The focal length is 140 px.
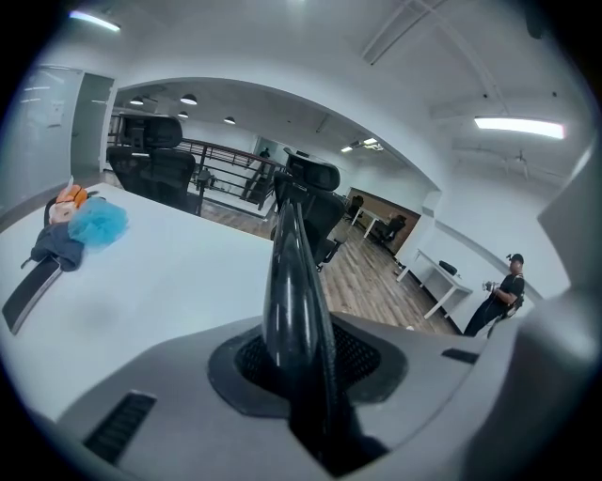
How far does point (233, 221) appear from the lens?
6.847ft

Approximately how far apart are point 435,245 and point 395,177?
2785mm

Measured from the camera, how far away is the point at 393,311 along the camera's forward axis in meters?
1.609

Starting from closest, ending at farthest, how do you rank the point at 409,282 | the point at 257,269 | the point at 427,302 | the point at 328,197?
the point at 257,269 → the point at 328,197 → the point at 427,302 → the point at 409,282

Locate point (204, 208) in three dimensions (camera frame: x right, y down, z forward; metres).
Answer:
(-1.656, -0.567, 2.074)

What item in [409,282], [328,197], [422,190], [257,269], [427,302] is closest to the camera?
[257,269]

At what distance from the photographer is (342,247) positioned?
2870 millimetres

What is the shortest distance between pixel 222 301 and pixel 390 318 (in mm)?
1936

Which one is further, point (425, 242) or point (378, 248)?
point (378, 248)

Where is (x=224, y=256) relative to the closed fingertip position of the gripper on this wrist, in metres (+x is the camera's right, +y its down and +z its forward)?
(-0.201, -0.016, 0.210)

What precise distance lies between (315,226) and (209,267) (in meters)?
0.705

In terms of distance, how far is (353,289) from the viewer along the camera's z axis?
1728 mm

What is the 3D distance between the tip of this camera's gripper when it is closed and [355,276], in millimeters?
2120

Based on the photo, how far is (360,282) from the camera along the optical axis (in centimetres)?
195.8

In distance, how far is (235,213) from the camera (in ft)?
7.637

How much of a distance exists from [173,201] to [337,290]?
1730 mm

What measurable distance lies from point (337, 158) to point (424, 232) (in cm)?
383.5

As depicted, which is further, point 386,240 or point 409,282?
point 386,240

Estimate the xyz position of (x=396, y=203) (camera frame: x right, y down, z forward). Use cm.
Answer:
(295.5, -122.0, 395.6)

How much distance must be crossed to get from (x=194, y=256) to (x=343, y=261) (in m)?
2.247

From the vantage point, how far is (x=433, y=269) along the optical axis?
249.6cm

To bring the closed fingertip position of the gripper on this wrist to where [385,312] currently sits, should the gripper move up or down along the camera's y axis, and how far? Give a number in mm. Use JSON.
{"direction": "down", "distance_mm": 842}

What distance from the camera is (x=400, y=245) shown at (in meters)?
3.590

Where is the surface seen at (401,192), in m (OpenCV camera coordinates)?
(3.090, -1.571, 3.834)

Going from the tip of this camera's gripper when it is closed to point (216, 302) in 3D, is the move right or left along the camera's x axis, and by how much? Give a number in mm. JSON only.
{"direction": "left", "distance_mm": 161}

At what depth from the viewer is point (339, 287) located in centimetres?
164.9

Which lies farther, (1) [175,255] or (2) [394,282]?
(2) [394,282]
